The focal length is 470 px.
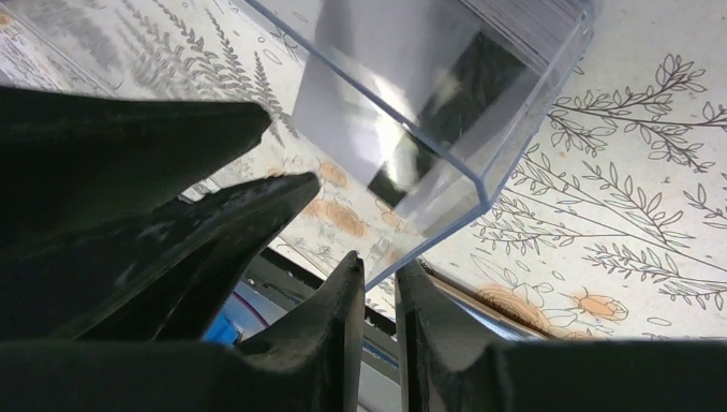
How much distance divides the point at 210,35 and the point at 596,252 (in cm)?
19.1

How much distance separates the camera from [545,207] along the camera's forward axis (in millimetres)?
166

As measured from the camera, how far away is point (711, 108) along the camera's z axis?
0.106m

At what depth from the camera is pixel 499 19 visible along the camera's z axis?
0.339ft

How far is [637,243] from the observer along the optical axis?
5.94 inches

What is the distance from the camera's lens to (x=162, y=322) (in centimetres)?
11.1

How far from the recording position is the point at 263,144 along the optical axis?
0.882 ft

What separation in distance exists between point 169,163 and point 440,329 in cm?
8.3

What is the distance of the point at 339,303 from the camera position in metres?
0.098

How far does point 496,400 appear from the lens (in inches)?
1.33

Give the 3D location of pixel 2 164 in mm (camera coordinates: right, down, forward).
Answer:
(-68, -8, 90)

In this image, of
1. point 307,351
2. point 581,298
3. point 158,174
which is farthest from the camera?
point 581,298

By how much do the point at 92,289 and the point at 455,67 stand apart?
0.085 metres

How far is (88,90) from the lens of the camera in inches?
15.58

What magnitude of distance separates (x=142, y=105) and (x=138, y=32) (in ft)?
0.595

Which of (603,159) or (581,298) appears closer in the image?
(603,159)

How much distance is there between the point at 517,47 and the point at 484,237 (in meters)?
0.114

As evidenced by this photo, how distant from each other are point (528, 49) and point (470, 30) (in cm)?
1.4

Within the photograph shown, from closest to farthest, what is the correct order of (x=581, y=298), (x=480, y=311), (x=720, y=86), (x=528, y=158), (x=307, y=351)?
(x=307, y=351), (x=720, y=86), (x=528, y=158), (x=581, y=298), (x=480, y=311)

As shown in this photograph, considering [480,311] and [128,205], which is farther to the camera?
[480,311]

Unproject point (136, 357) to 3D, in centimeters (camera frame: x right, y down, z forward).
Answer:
(-1.7, 1.1, 3.4)

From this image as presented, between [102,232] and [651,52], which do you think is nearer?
[102,232]

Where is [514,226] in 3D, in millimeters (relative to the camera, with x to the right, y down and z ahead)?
(61, 8, 184)
